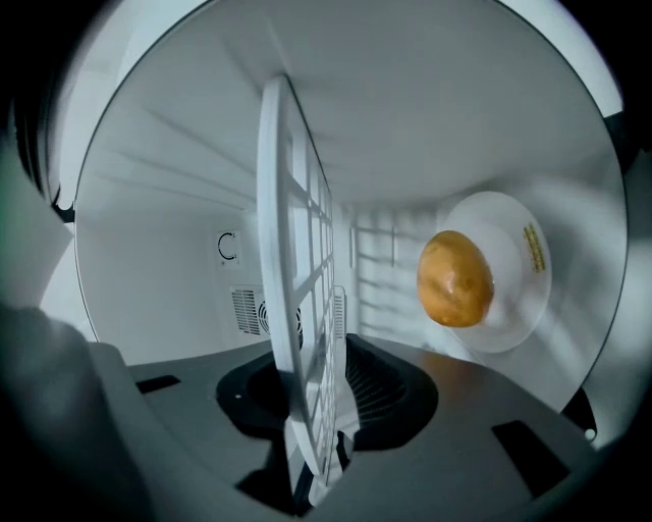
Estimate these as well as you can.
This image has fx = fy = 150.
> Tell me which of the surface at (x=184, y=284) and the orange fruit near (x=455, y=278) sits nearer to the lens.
the orange fruit near (x=455, y=278)
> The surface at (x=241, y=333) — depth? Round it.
about 26 cm
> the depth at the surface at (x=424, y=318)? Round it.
about 21 cm
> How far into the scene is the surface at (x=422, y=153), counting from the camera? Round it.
about 9 cm
